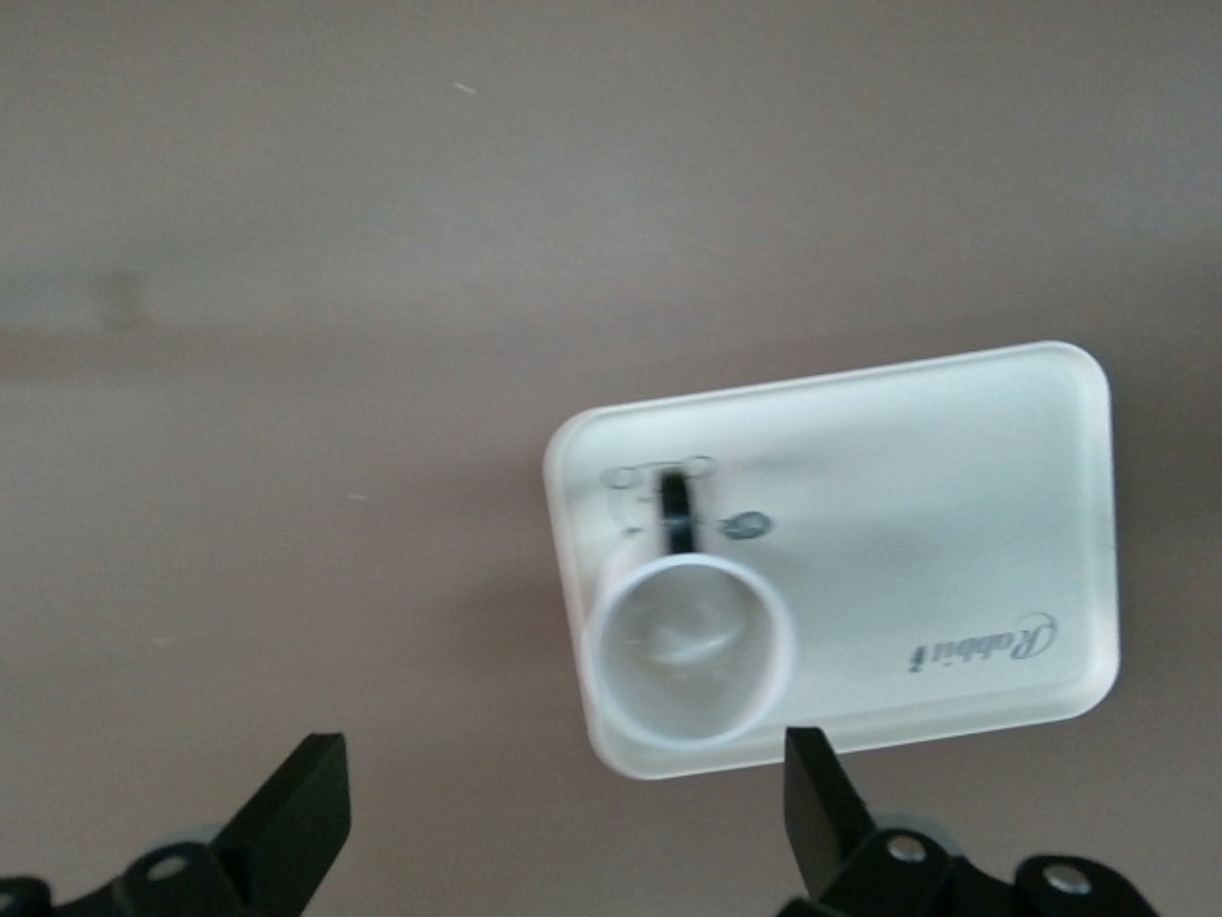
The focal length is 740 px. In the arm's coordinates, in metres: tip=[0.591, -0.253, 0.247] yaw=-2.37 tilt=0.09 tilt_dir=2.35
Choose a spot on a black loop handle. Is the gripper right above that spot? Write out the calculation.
Black loop handle: at (676, 501)
Where the gripper would land: (598, 496)
Offset right in the image ≈ 0.042 m
Offset up in the image ≈ 0.003 m
Image right, in the arm's axes = (cos(yaw), sin(yaw)) = (cos(-2.37), sin(-2.37)) = (-0.717, -0.697)
Image up, in the arm's axes = (-sin(yaw), cos(yaw)) = (0.697, -0.717)
Move = offset right × image right + offset up × image up = 0.042 × (-0.717, -0.697) + 0.003 × (0.697, -0.717) = (-0.028, -0.031) m
Target = tip + move = (0.591, -0.253) + (-0.028, -0.031) = (0.563, -0.284) m
Length of the move = √((-0.028)² + (-0.031)²) = 0.042 m
Lined up (within 0.02 m)? 0.042 ≥ 0.02, so no
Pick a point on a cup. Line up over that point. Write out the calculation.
Cup: at (690, 650)
Where the gripper would land: (598, 496)
Offset right in the image ≈ 0.051 m
Offset up in the image ≈ -0.091 m
Image right, in the arm's axes = (cos(yaw), sin(yaw)) = (cos(-2.37), sin(-2.37)) = (-0.717, -0.697)
Image up, in the arm's axes = (-sin(yaw), cos(yaw)) = (0.697, -0.717)
Move = offset right × image right + offset up × image up = 0.051 × (-0.717, -0.697) + (-0.091) × (0.697, -0.717) = (-0.100, 0.030) m
Target = tip + move = (0.591, -0.253) + (-0.100, 0.030) = (0.491, -0.223) m
Length of the move = √((-0.100)² + 0.030²) = 0.104 m
Already lined up (within 0.02 m)? 0.104 ≥ 0.02, so no
